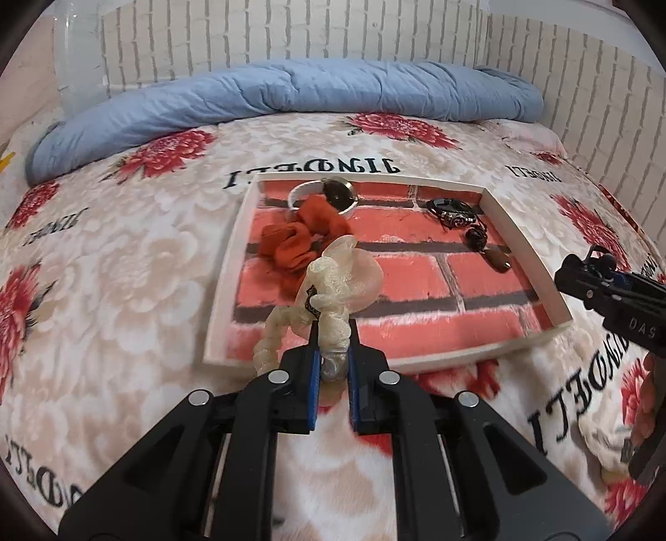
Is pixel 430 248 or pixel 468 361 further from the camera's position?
pixel 430 248

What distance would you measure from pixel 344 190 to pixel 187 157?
1.192 ft

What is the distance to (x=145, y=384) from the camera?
5.78 inches

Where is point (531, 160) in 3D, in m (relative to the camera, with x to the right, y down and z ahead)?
(0.623, -0.327, 0.579)

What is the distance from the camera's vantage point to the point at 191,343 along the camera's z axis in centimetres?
17.9

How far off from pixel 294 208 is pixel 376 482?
25.2 cm

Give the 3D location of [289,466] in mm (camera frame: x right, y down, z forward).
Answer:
(-28, 130, 127)

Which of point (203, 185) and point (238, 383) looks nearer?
point (238, 383)

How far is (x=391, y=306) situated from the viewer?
217 millimetres

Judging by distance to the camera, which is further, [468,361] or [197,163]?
[197,163]

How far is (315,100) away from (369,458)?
2.397ft

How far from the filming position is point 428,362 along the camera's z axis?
0.15 meters

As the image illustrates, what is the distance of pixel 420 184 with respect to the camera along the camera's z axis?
0.33 m

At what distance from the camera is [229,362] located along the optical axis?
0.14m

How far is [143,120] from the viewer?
46.8cm

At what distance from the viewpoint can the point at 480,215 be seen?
331 millimetres

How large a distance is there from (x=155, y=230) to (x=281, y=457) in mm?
290

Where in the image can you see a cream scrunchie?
(337, 283)
